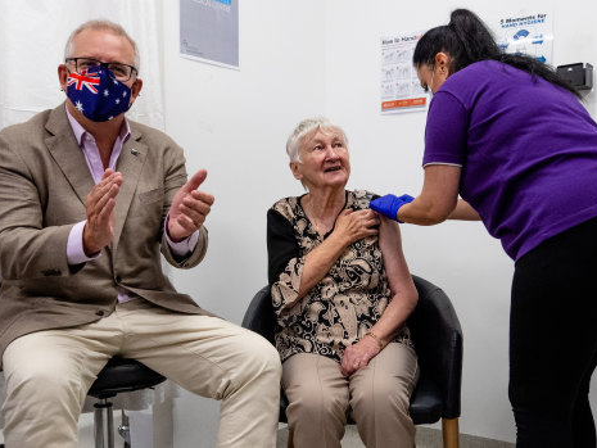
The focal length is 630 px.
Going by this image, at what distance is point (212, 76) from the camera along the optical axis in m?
2.33

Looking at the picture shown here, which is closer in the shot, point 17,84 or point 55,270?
point 55,270

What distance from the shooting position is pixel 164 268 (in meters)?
2.02

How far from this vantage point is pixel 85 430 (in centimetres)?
190

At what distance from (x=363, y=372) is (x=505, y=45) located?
1.49m

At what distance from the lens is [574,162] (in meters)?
1.28

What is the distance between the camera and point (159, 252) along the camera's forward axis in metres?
1.80

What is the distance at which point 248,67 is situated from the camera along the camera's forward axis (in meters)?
2.52

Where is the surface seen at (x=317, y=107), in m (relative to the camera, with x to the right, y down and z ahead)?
(0.09, -0.54, 2.92)

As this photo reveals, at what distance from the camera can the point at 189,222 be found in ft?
5.08

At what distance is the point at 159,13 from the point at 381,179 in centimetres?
118

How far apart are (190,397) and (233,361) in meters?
0.77

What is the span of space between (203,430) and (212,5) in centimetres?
157

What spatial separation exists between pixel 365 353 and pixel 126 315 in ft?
2.15

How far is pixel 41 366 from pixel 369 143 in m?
1.84

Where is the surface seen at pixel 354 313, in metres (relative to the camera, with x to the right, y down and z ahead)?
(0.17, 0.26, 1.85)

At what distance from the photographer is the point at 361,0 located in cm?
284

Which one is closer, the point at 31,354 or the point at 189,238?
the point at 31,354

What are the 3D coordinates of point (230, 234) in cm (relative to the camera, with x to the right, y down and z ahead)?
(-26, 4, 241)

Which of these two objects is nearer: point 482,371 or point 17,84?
point 17,84

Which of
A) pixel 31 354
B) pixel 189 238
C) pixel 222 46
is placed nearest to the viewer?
pixel 31 354

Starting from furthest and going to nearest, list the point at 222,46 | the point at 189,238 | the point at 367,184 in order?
the point at 367,184
the point at 222,46
the point at 189,238

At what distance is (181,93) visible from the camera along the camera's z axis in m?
2.21
